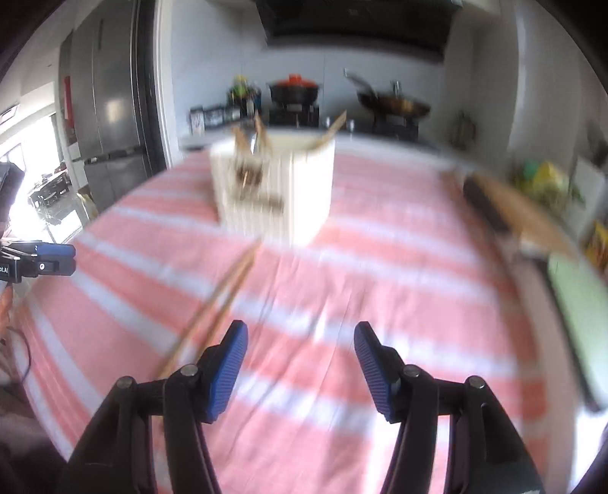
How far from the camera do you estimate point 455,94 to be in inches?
29.59

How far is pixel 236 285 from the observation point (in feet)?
0.865

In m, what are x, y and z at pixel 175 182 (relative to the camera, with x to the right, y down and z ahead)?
(-0.310, -0.199, 0.501)

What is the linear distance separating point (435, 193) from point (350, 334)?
0.443 m

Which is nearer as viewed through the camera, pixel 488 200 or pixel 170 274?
pixel 170 274

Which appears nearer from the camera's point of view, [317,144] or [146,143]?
[317,144]

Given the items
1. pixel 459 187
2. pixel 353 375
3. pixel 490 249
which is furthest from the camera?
pixel 459 187

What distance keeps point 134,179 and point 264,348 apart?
3.773ft

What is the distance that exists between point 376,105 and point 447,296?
0.772m

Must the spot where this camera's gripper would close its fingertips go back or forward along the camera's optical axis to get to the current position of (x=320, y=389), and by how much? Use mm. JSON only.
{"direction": "forward", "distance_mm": 49}

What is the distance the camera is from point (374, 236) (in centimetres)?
33.5

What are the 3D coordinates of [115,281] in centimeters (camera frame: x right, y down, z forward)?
(-26.7, 2.8, 26.0)

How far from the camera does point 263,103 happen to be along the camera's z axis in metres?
1.093

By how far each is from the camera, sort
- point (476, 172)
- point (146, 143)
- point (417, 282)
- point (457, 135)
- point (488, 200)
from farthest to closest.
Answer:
point (457, 135) > point (146, 143) > point (476, 172) > point (488, 200) > point (417, 282)

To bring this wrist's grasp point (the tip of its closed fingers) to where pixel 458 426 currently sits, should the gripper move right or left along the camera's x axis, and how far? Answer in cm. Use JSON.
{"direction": "right", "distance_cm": 5.4}

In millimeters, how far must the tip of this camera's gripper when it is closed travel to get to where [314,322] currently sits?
105

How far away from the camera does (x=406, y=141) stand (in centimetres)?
68.0

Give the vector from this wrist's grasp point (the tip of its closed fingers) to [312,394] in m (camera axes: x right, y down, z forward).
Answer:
(0.010, 0.075, 0.046)

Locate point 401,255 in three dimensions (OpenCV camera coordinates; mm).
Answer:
(143, -10, 307)

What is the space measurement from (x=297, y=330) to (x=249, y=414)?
9.5 cm

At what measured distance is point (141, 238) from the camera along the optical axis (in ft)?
1.099

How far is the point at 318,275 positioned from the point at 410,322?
4.79 inches

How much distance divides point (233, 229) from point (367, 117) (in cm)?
106.7

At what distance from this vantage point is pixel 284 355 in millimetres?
203

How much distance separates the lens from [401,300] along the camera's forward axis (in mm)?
248

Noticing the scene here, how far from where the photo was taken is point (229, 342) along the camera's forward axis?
9.3 centimetres

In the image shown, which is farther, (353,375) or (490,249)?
(490,249)
